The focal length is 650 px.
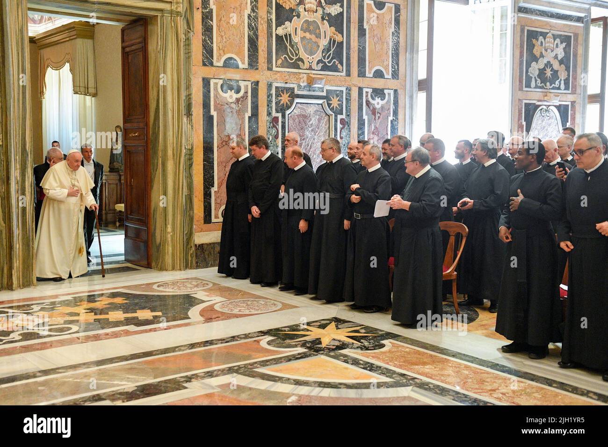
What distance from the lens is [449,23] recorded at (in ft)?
37.7

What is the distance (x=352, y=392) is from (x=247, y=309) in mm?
2588

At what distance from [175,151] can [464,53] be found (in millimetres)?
5778

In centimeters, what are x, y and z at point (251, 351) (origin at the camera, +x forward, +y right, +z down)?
(515, -41, 102)

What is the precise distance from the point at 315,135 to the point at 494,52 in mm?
3959

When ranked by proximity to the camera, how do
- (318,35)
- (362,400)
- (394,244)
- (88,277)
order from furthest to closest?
(318,35) → (88,277) → (394,244) → (362,400)

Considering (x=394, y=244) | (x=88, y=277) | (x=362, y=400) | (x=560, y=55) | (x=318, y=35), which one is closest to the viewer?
(x=362, y=400)

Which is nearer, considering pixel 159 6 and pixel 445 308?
pixel 445 308

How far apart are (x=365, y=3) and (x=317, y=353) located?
23.4ft

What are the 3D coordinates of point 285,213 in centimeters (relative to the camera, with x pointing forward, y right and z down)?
(769, -22, -11)

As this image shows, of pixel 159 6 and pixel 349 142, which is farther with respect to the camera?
pixel 349 142

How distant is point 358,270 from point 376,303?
1.24ft

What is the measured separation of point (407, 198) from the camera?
6.03m

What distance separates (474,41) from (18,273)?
8507 mm

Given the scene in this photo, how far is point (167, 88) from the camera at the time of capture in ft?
28.7

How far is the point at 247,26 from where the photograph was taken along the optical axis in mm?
9359

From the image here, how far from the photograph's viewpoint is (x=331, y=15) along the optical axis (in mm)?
10195

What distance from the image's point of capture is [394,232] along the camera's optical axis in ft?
20.5

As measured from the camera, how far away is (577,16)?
12.6m

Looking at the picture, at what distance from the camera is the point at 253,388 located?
429 centimetres

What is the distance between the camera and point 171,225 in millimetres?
8859

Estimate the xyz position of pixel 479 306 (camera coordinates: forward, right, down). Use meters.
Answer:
(7.08, 1.91, 0.90)

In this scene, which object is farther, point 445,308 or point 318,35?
point 318,35
